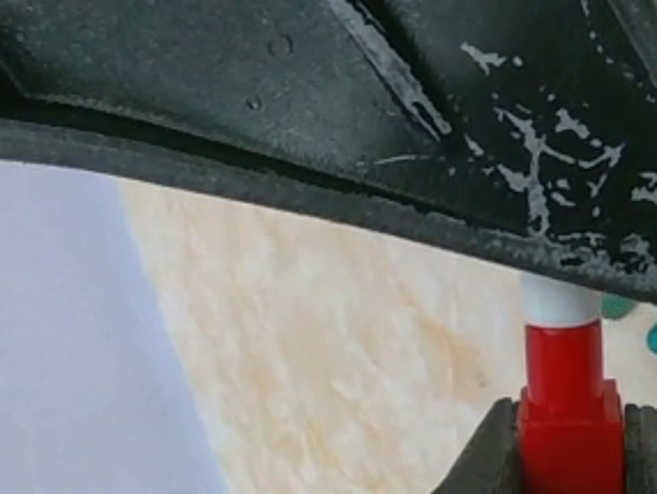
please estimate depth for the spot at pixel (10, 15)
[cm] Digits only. 10.3
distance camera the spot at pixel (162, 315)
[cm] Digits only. 63.6
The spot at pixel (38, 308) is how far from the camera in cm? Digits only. 63.2
